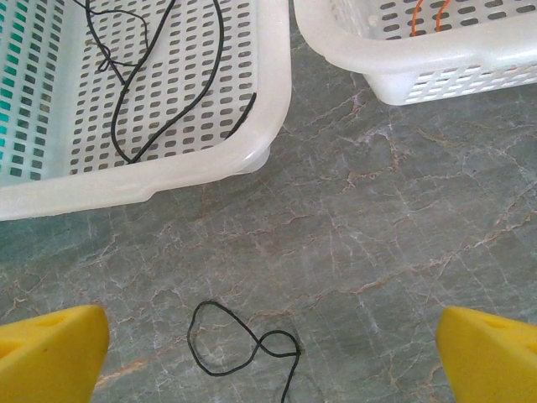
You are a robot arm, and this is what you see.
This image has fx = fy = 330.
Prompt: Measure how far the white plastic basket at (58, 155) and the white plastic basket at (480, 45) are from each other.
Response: approximately 310 millimetres

